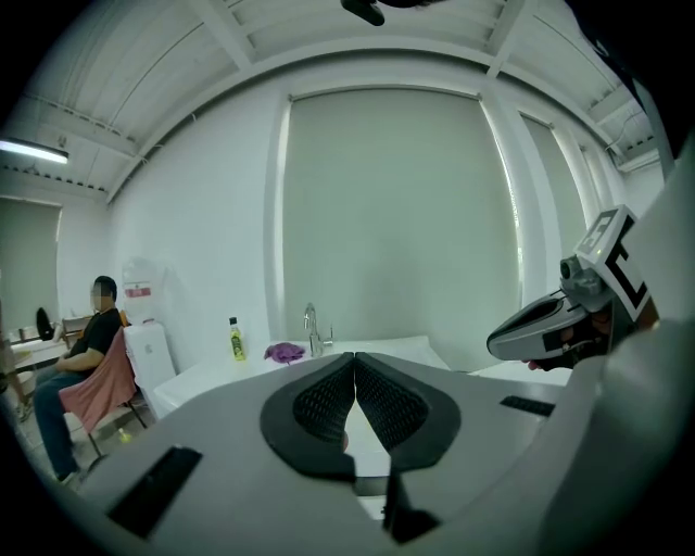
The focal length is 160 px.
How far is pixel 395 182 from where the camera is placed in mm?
829

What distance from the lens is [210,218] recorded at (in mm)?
798

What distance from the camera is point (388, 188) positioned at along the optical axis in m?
0.83

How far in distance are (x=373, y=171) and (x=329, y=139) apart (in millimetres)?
373

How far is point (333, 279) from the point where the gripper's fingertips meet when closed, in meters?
0.76

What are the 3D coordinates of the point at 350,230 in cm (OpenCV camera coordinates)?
(0.2, -23.9, 85.2)

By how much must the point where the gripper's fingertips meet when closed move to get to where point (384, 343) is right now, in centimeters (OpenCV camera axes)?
(15.6, 26.5, 61.3)

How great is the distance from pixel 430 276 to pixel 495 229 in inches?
21.25

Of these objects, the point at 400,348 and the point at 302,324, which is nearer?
the point at 400,348

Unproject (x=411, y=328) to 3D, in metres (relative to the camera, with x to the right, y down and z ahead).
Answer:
(0.328, 0.284, 0.827)

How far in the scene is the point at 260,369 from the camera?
60.9 centimetres

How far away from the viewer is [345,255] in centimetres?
85.5

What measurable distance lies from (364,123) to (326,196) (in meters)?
0.59

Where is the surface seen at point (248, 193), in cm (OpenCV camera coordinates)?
(-56.1, -45.3, 76.6)

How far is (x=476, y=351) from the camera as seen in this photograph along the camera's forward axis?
79.8cm

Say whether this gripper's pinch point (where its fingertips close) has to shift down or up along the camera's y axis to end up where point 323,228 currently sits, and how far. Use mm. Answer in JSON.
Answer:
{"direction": "up", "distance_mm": 310}

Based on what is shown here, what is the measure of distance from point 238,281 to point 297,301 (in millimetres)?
337

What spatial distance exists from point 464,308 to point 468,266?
239 millimetres

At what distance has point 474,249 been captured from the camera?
797mm

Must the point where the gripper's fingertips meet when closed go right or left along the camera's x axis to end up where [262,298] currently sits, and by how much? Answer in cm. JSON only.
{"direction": "left", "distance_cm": 44.7}

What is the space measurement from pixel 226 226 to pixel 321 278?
631 mm

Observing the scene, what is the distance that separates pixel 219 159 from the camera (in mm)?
792

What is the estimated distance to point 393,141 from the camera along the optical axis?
0.82 m
